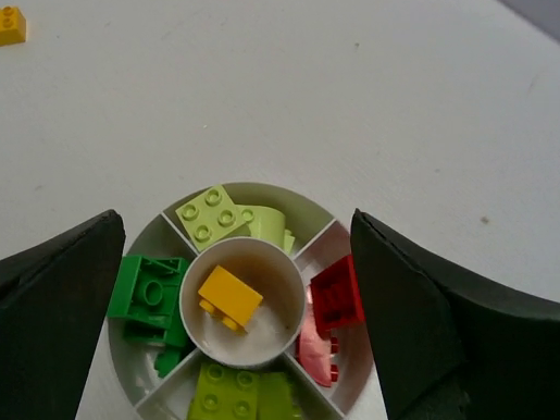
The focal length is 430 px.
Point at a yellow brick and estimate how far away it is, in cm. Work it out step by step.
Pixel: (5, 24)
Edge pixels: (5, 7), (5, 45)
Apparent size = 45 - 7 = 38 px
True size ~ 3.8 cm
Distance = focal length * true size / apparent size = 430 * 3.8 / 38 = 43.0 cm
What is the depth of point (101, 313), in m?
0.132
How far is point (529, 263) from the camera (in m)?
0.333
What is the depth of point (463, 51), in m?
0.429
